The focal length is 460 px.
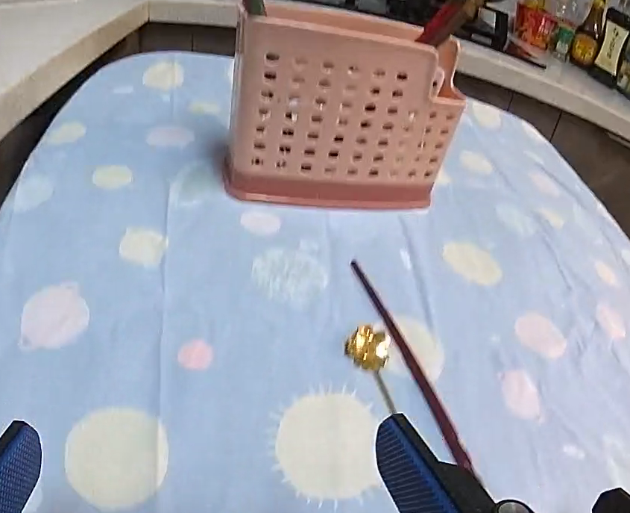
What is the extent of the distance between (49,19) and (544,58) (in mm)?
1073

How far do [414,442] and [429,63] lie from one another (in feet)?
0.919

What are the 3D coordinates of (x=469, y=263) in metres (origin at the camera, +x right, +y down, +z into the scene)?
(0.127, 0.004, 0.362)

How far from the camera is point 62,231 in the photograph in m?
0.283

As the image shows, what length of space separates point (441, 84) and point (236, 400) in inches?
12.15

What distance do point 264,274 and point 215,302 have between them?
41 mm

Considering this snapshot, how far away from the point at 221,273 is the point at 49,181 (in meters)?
0.171

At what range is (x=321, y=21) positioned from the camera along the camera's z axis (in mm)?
327

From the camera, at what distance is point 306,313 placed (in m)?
0.282

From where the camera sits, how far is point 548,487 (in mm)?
226

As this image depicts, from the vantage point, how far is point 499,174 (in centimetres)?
50.7

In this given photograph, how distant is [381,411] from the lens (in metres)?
0.242

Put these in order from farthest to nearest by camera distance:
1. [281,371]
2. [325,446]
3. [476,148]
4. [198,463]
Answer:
1. [476,148]
2. [281,371]
3. [325,446]
4. [198,463]

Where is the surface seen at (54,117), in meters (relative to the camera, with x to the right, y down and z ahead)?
(-0.280, -0.162, 0.436)

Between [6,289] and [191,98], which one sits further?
[191,98]

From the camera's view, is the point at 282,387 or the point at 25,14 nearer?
the point at 282,387

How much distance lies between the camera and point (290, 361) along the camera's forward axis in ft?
0.829

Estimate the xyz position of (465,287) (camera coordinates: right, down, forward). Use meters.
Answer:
(0.116, 0.022, 0.337)

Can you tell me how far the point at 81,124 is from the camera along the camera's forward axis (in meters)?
0.400

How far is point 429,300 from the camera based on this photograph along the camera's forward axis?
1.039ft

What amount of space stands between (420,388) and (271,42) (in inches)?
9.14

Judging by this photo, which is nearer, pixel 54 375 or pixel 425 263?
pixel 54 375

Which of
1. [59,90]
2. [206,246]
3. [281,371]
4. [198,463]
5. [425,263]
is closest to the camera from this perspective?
[198,463]
